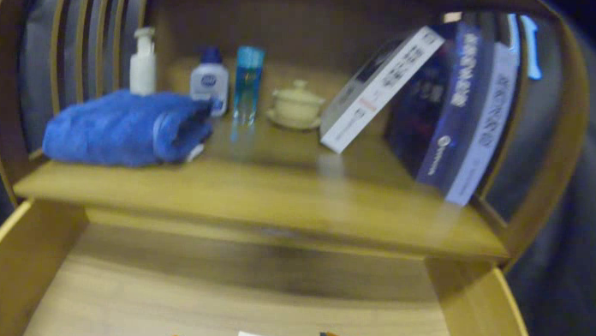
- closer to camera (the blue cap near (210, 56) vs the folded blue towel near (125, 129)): folded blue towel
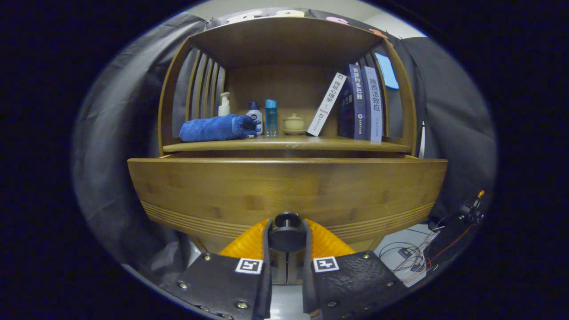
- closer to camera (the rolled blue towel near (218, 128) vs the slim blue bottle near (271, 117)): rolled blue towel
